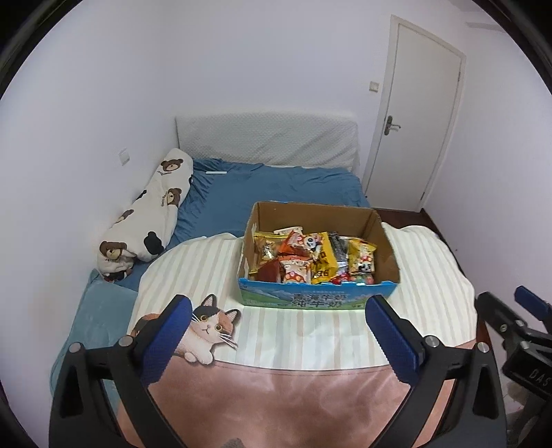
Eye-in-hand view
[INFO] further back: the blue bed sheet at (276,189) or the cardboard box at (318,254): The blue bed sheet.
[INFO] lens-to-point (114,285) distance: 74.2 cm.
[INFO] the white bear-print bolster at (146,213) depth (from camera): 102.0 cm.
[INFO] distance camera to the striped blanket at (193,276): 50.9 cm.
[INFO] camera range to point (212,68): 123.3 cm.
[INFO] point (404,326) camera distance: 7.7 cm.
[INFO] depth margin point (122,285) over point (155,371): 75.3 cm.
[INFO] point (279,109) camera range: 150.1 cm.
